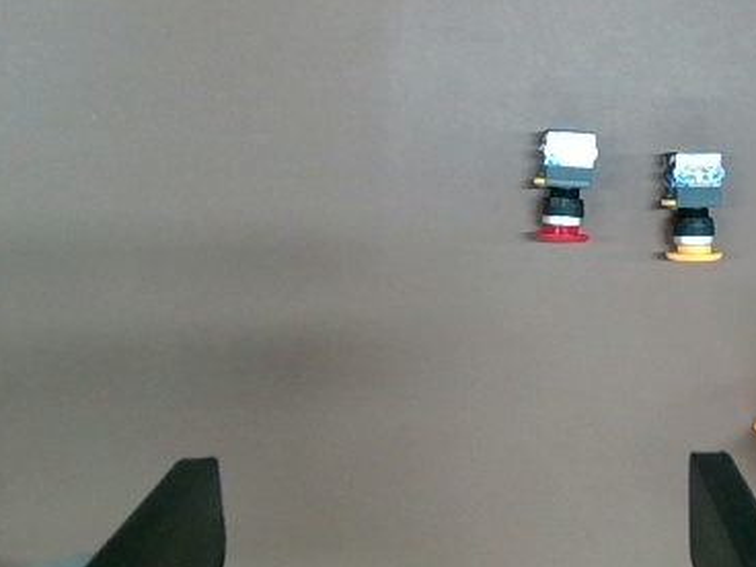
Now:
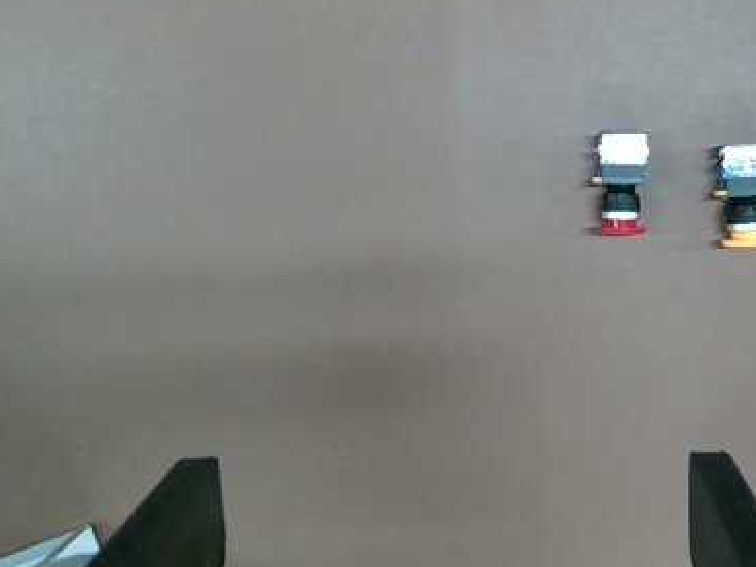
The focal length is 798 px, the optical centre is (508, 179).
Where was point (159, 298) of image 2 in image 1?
[34, 289]
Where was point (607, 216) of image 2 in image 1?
[548, 221]
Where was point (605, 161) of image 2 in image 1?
[549, 161]
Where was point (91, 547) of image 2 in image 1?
out of view
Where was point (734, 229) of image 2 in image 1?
[681, 241]
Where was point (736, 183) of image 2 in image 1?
[686, 193]
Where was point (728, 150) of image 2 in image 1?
[679, 158]
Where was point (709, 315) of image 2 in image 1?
[648, 331]
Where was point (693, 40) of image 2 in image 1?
[649, 37]
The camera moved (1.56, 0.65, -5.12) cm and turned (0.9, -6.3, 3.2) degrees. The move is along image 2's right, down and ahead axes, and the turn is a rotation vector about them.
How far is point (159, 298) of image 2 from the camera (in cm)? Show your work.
Same point in image 1: (34, 289)
Lens distortion: small
Without the rotation = (34, 289) rotated by (-0.9, 6.3, -3.2) degrees = (152, 318)
Shift in y = 318 - 298 = 20 px
Pixels from centre = 318 - 179 = 139 px
Depth = (focal length × move down - pixels from centre × move ahead) / shift = (798 × 0.65 - 139 × (-5.12)) / 20 = (518.7 - (-711.68)) / 20 = 1230.38 / 20 = 61.5 cm
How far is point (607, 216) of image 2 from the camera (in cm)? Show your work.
Same point in image 1: (548, 221)
Lens distortion: small
Without the rotation = (548, 221) rotated by (-0.9, 6.3, -3.2) degrees = (640, 229)
Shift in x = 640 - 607 = 33 px
Pixels from centre = 640 - 508 = 132 px
Depth = (focal length × move right - pixels from centre × move ahead) / shift = (798 × 1.56 - 132 × (-5.12)) / 33 = (1244.88 - (-675.84)) / 33 = 1920.72 / 33 = 58.2 cm
